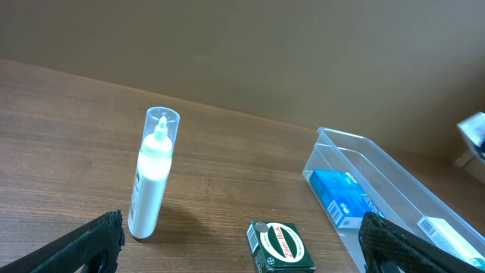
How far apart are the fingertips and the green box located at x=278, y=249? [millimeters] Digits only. 209
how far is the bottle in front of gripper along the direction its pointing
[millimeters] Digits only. 114
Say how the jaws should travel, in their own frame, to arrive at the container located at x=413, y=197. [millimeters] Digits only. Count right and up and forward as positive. (270, -184, 235)
